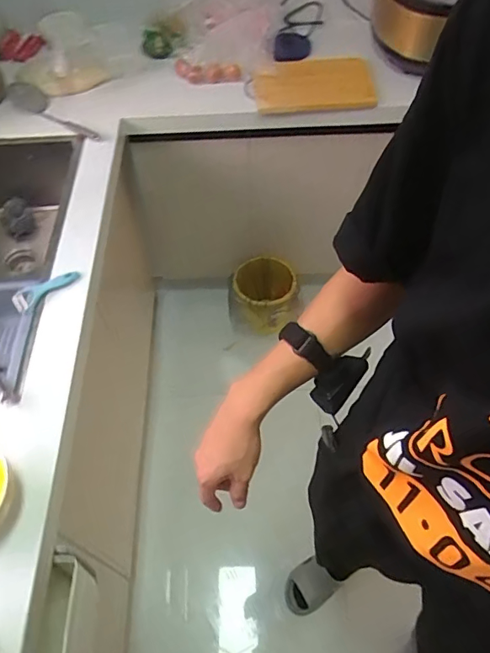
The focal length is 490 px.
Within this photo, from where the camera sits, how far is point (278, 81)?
4.217 ft

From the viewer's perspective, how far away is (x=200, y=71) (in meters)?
1.314

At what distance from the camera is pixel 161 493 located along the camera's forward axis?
219.3cm

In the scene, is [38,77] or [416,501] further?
[38,77]

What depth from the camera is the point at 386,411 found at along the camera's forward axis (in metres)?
0.456

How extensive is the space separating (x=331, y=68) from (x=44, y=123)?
30.64 inches

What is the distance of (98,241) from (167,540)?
1.621m

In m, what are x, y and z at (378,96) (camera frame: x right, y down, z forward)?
(0.357, -0.617, 1.301)

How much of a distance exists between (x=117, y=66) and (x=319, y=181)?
2.239 ft

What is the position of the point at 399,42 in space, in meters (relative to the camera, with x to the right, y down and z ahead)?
(0.401, -0.738, 1.261)

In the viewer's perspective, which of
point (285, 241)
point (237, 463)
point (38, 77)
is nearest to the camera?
point (237, 463)

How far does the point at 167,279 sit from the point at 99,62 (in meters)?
0.737

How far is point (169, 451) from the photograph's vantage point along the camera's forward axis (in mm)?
2180

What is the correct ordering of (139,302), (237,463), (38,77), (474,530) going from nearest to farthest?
(474,530)
(237,463)
(38,77)
(139,302)

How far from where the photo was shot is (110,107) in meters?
1.256

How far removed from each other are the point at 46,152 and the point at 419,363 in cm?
117.0

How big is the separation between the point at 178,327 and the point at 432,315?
175.3 centimetres

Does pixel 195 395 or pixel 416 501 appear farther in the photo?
pixel 195 395

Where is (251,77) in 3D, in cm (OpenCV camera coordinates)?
(1.7, -67.3, 131.3)

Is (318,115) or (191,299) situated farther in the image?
(191,299)

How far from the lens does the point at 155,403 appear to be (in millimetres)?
1995

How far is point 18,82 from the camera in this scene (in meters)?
1.276

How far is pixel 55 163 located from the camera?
4.288 ft
